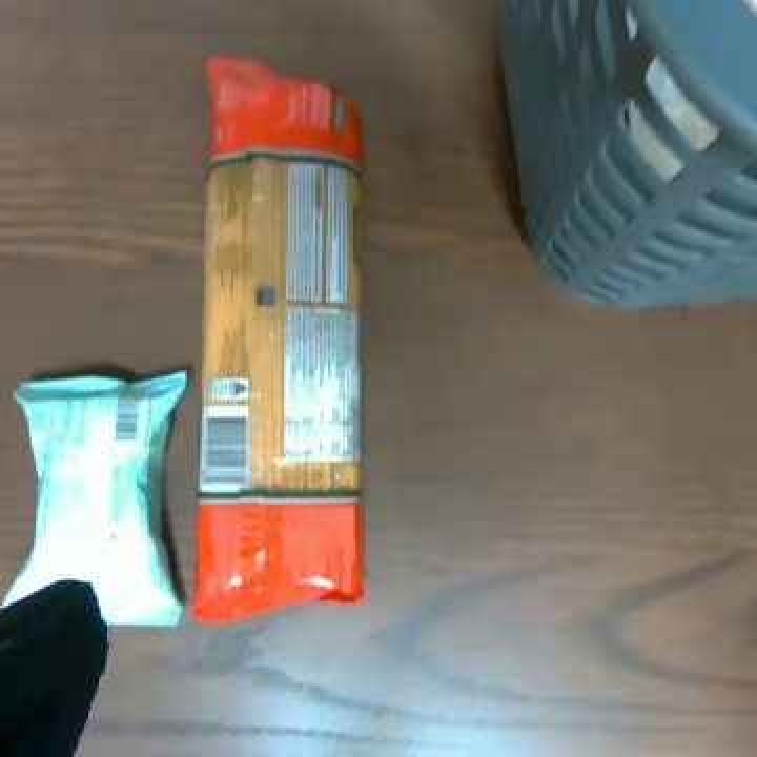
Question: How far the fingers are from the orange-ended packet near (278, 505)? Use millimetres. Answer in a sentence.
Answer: Distance is 260 mm.

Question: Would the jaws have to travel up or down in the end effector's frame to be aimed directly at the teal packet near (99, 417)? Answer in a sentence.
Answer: You'd move down.

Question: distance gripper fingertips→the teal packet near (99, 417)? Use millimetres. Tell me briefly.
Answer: roughly 294 mm

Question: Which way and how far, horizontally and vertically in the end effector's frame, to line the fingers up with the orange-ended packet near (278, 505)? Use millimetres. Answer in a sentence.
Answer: It's 73 mm left and 136 mm down.

